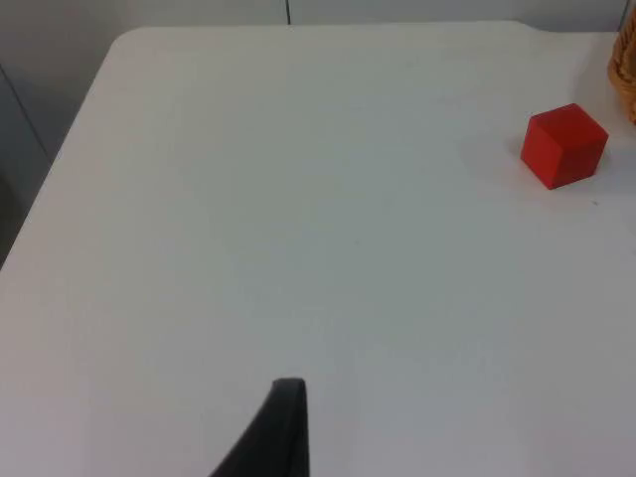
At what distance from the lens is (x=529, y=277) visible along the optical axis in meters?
0.484

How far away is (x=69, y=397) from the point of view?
42.7 cm

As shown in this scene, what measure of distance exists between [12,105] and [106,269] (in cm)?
49.1

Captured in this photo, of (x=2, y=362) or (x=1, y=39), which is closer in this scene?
(x=2, y=362)

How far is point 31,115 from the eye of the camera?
87.8cm

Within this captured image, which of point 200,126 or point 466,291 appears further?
point 200,126

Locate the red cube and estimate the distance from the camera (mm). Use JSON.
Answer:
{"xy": [563, 146], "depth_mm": 510}

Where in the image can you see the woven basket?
(626, 70)

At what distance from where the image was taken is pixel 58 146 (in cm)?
91.7

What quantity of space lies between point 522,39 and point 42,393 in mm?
619

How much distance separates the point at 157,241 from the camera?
0.522 m

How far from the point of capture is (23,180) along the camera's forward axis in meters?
0.968

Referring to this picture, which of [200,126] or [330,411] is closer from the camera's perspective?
[330,411]

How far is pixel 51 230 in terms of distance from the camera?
53.7 cm

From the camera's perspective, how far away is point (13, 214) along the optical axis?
39.13 inches

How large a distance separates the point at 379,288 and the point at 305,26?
411mm

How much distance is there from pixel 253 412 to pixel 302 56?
446mm

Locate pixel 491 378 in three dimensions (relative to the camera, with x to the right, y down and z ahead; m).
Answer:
(0.118, 0.090, 0.426)

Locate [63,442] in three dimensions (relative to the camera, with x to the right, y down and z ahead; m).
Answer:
(-0.170, 0.127, 0.405)
